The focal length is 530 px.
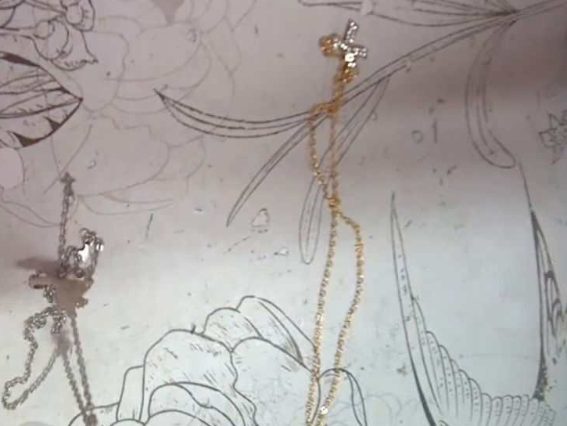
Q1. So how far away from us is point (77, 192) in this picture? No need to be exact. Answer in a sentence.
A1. Its depth is about 159 mm.

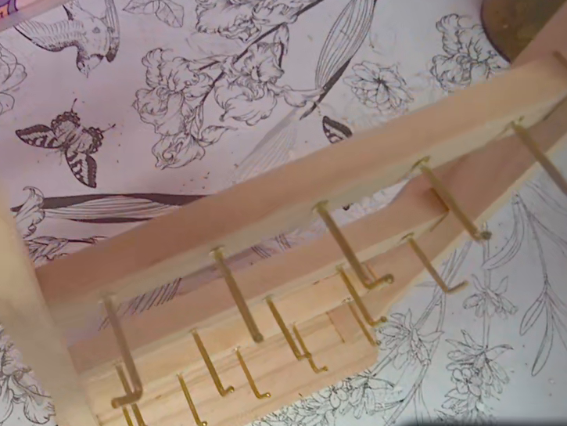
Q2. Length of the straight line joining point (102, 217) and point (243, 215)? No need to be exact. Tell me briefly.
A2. 301 mm or so.

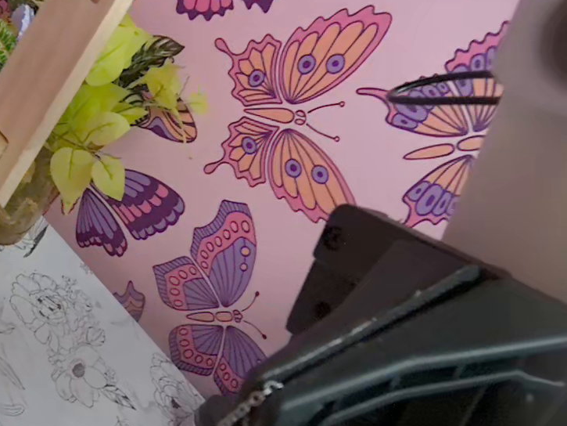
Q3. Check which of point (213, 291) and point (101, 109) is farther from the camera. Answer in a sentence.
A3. Point (213, 291) lies farther out.

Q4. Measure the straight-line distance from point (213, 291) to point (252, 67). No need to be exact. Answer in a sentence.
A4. That's roughly 278 mm.

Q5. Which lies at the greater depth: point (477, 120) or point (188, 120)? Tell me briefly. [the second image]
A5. Looks like point (188, 120).

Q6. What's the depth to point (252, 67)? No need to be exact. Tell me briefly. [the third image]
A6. Approximately 677 mm.

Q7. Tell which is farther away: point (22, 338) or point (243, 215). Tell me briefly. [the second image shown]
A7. Looks like point (243, 215).

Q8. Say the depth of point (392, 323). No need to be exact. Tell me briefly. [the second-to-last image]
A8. Roughly 468 mm from the viewpoint.

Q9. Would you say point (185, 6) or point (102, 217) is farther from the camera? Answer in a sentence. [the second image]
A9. Point (185, 6) is more distant.

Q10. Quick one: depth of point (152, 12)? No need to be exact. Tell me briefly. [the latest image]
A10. 675 mm or so.

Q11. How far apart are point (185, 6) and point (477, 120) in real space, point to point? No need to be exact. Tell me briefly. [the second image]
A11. Estimated: 420 mm.

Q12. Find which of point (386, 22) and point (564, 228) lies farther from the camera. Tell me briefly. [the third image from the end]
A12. Point (564, 228), I'd say.

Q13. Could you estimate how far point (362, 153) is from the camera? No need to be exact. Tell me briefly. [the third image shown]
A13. Roughly 683 mm.

